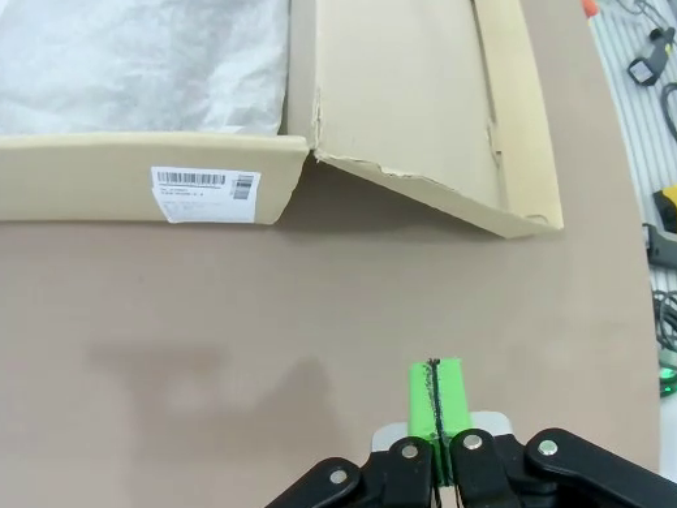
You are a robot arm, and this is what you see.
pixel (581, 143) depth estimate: 39.8cm.
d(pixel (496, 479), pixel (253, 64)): 24.8cm.
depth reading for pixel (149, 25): 21.6cm.
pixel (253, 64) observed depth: 26.0cm.
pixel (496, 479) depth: 8.9cm.
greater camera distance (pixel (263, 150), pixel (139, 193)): Pixel (139, 193).
